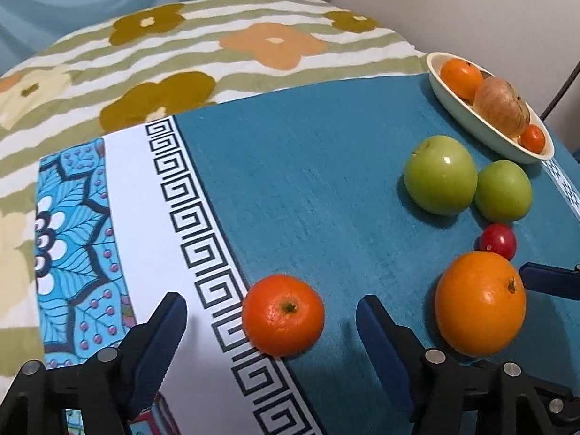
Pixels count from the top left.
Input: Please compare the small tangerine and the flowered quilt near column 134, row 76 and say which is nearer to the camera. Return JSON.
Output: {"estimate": "small tangerine"}
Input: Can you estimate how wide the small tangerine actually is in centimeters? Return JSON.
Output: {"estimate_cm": 3.8}
